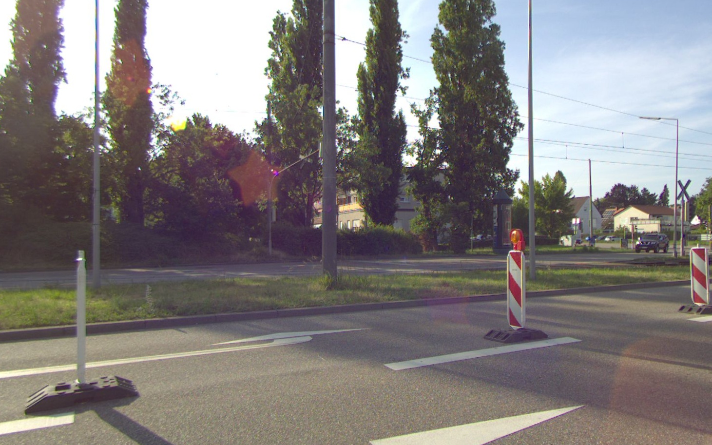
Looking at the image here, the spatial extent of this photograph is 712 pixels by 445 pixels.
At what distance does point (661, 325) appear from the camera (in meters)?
7.24

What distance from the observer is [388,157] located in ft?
157

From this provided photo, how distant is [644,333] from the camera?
6724mm

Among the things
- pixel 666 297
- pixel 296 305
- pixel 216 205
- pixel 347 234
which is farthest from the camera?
pixel 347 234

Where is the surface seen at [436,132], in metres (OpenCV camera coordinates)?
(7.60, -8.14, 45.03)

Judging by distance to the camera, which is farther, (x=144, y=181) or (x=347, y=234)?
(x=347, y=234)

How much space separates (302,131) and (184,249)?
33.1 feet

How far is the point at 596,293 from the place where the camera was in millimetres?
10669

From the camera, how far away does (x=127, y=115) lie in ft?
89.7

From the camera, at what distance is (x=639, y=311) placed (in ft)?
28.3

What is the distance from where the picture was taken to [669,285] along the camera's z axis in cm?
1226

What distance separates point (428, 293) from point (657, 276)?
25.5 feet

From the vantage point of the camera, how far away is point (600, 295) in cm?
1038

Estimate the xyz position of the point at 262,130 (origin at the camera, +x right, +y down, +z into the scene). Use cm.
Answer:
(-584, -554, 3037)

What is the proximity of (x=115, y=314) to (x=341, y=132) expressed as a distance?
2329cm

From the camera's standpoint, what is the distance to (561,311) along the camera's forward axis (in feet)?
27.8

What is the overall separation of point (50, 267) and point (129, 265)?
3.09 metres

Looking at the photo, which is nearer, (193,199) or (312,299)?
(312,299)

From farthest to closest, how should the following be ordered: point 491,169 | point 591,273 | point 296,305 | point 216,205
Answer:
point 491,169, point 216,205, point 591,273, point 296,305

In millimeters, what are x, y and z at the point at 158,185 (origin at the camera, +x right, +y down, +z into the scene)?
(-11078, -1974, 27179)

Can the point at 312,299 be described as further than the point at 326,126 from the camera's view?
No

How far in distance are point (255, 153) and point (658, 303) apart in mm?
25046

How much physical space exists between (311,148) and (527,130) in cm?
1374
